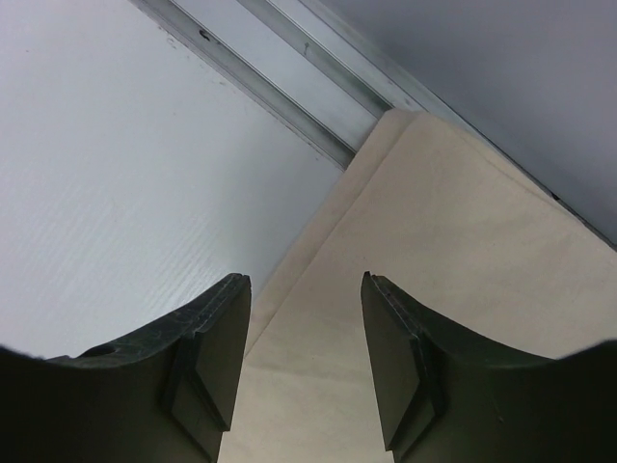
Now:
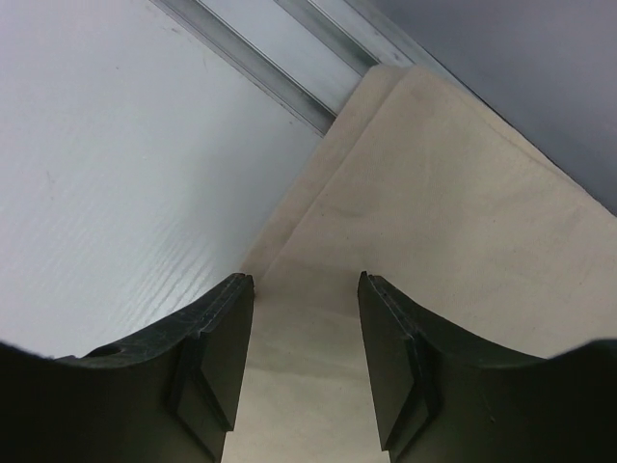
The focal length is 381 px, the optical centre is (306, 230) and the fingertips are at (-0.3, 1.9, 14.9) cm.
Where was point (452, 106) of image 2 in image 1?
[456, 145]
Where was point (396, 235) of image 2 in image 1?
[406, 256]
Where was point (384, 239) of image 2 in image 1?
[395, 259]
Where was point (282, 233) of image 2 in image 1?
[308, 254]
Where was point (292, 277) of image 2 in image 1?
[315, 291]
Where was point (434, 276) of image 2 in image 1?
[440, 292]
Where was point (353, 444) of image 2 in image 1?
[367, 443]
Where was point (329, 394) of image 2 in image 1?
[347, 395]
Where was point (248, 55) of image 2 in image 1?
[281, 101]
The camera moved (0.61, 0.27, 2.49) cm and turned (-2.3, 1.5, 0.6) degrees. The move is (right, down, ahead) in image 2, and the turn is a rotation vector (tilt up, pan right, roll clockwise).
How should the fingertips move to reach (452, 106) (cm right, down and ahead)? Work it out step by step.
Match in image 1: (456, 145)
Lens distortion: small
Without the rotation = (456, 145) rotated by (2.3, -1.5, -0.6) degrees = (445, 128)
Shift in y = 128 - 106 = 22 px
Pixels from centre = 128 - 230 = -102 px
Depth = (focal length * move down - pixels from centre * move ahead) / shift = (381 * 0.27 - (-102) * 2.49) / 22 = (102.87 - (-253.98)) / 22 = 356.85 / 22 = 16.2 cm
Right of the camera = (x - centre x) * depth / focal length = (452 - 306) * 16.2 / 381 = 6.2 cm
Down from the camera = (y - centre y) * depth / focal length = (106 - 230) * 16.2 / 381 = -5.3 cm
Offset = (right, down, depth) - fingertips = (6.2, -5.3, 16.2) - (-0.3, 1.9, 14.9) = (6.5, -7.2, 1.3) cm
If I closed now, would that point be between the fingertips? no
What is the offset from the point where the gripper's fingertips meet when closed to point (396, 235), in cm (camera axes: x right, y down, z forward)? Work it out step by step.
Match in image 1: (406, 256)
Lens distortion: small
Without the rotation = (406, 256) rotated by (2.3, -1.5, -0.6) degrees = (395, 240)
Shift in y = 240 - 235 = 5 px, too small to triangulate
Depth by eye ~ 16.1 cm
Right of the camera = (x - centre x) * depth / focal length = (396 - 306) * 16.1 / 381 = 3.8 cm
Down from the camera = (y - centre y) * depth / focal length = (235 - 230) * 16.1 / 381 = 0.2 cm
Offset = (right, down, depth) - fingertips = (3.8, 0.2, 16.1) - (-0.3, 1.9, 14.9) = (4.1, -1.7, 1.2) cm
If I closed now, would that point be between the fingertips? no
